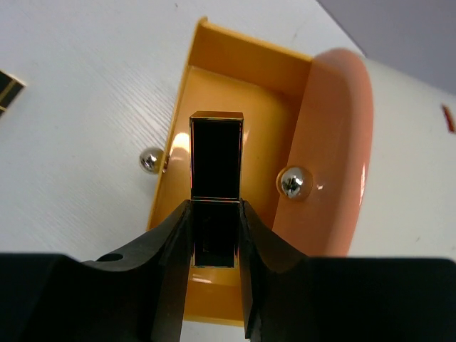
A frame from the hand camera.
Input: How much left-right adjustment before the fingers are lined up with the silver knob at x=293, y=178? A rough figure will do.
Output: Right: 5cm.
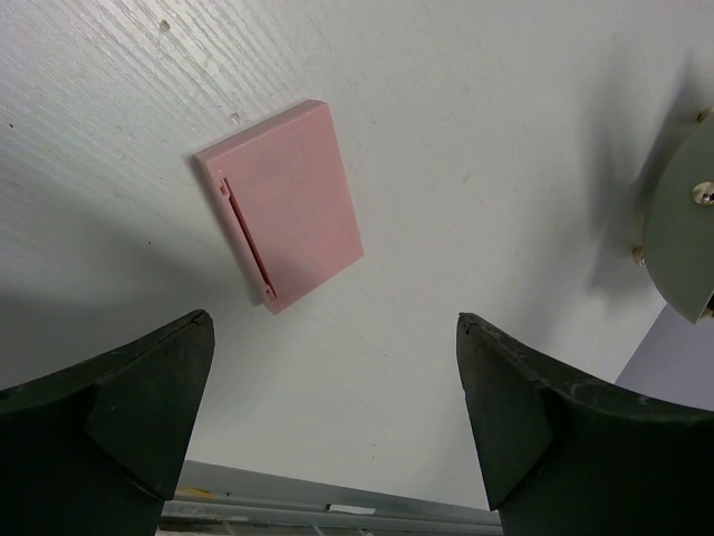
Input: How much left-right adjustment before the fingers are lined up with the pink square? A rough figure will do.
Output: Left: 2cm.
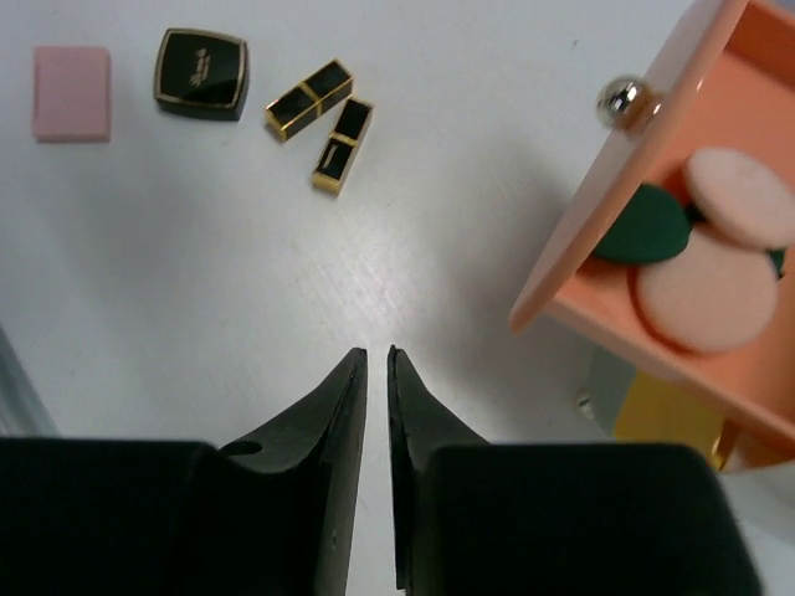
Input: How much left-right adjustment before the fingers are lined up with the pink square? A rough figure will do.
Output: Left: 25cm.
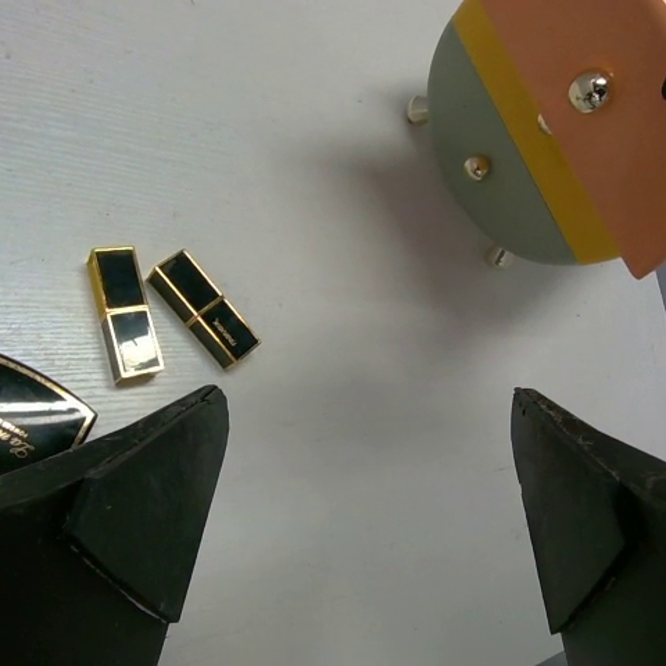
Input: How much left-right adjustment before the fingers are lined up with the black compact at x=15, y=416? A rough figure will do.
Output: Left: 18cm.
